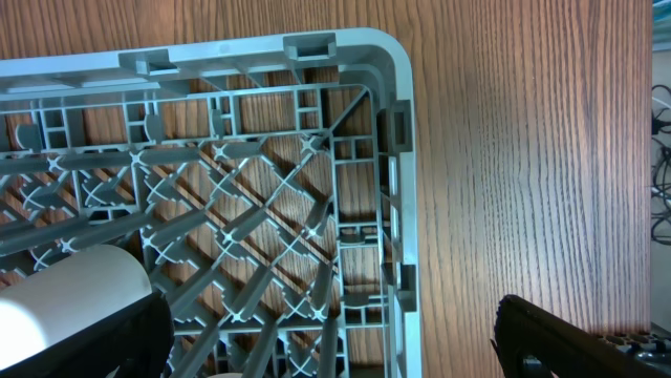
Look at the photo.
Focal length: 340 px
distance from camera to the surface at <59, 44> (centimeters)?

About 29 centimeters.

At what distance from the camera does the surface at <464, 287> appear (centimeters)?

About 31 centimeters.

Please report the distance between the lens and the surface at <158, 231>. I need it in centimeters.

About 29 centimeters.

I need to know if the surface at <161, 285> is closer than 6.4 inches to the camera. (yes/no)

No.

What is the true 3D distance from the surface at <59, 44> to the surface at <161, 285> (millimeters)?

About 227 millimeters.

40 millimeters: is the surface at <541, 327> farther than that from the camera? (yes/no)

Yes.

